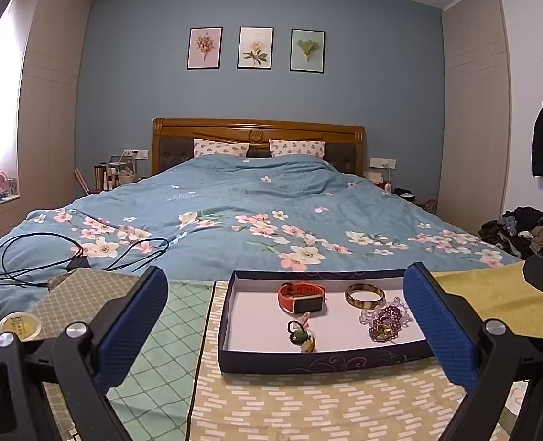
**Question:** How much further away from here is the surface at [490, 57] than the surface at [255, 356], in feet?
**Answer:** 4.2 feet

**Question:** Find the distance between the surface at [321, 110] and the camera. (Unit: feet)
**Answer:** 7.7 feet

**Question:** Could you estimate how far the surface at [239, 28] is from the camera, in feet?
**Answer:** 7.0 feet

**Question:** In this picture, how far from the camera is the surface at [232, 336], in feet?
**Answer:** 1.1 feet

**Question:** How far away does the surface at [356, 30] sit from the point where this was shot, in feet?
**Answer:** 7.0 feet

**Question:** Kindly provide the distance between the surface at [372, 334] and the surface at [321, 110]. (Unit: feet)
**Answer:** 7.6 feet

